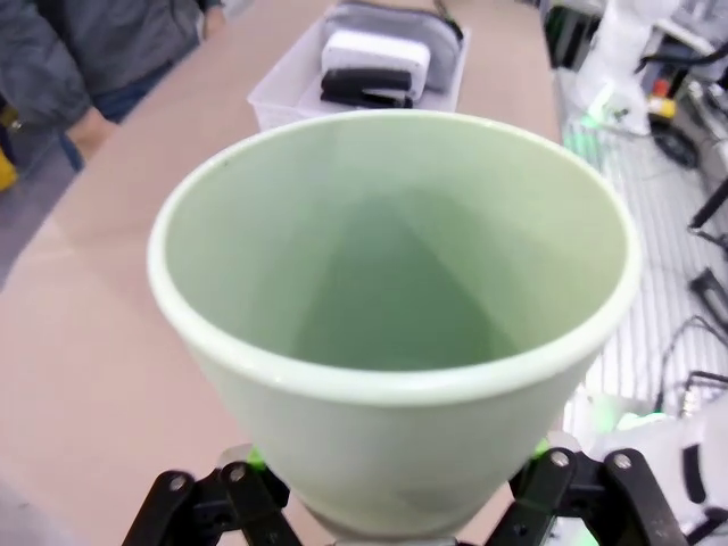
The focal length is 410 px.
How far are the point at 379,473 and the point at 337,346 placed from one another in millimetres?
75

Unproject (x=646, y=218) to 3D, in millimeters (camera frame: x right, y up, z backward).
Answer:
(536, 116, -650)

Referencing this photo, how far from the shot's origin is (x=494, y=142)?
0.317ft

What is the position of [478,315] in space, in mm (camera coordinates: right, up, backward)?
(35, -11, -124)

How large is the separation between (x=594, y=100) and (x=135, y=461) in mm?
1004

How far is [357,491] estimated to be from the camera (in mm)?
72

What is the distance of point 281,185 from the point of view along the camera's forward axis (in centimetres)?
10.1

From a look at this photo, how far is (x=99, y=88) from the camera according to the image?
1.695 ft

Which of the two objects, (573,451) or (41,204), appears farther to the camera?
(41,204)

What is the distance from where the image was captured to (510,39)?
0.666m

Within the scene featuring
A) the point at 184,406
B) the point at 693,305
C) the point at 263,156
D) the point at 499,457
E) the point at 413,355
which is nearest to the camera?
the point at 499,457

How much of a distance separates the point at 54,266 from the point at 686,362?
2.875ft

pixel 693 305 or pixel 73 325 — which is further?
pixel 693 305

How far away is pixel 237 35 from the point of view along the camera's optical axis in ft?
2.008

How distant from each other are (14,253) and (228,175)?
1.984 m

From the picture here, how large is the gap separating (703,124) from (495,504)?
3.490ft

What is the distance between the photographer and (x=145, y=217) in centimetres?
40.4

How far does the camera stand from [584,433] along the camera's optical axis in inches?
17.45

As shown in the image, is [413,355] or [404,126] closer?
[404,126]

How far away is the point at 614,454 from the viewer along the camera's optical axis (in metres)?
0.089

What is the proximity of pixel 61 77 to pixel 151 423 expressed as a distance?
0.482m

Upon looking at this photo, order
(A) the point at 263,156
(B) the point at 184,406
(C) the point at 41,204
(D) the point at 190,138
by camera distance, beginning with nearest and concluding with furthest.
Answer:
(A) the point at 263,156 < (B) the point at 184,406 < (D) the point at 190,138 < (C) the point at 41,204

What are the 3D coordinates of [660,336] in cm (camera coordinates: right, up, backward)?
(46.3, -8.8, -52.5)
